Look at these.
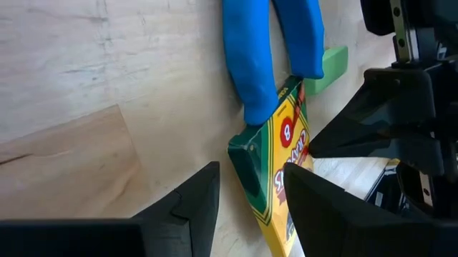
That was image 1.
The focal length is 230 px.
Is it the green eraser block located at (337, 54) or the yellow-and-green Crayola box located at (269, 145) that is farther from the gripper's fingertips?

the green eraser block

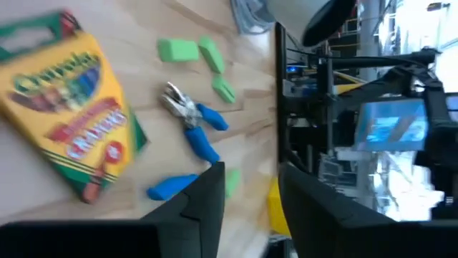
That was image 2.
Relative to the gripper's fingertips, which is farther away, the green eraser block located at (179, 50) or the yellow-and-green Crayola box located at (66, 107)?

the green eraser block

